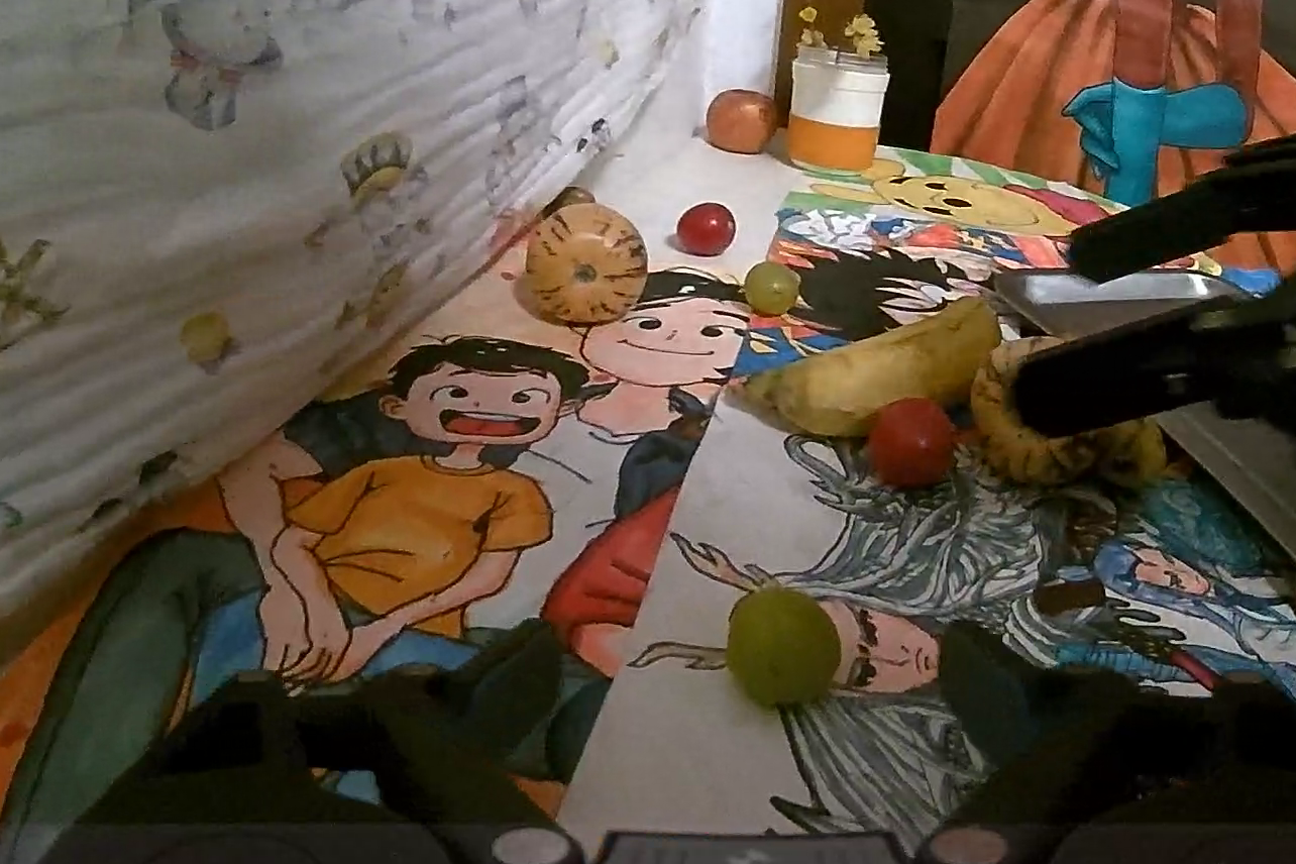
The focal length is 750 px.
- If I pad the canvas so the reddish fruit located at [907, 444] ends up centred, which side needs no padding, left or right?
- Left
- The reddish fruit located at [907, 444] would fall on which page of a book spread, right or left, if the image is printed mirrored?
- Left
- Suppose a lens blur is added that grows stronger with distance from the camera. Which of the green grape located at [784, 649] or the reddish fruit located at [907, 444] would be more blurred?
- The reddish fruit
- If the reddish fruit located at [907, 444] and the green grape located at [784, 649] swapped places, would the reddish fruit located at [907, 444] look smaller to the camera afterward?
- No
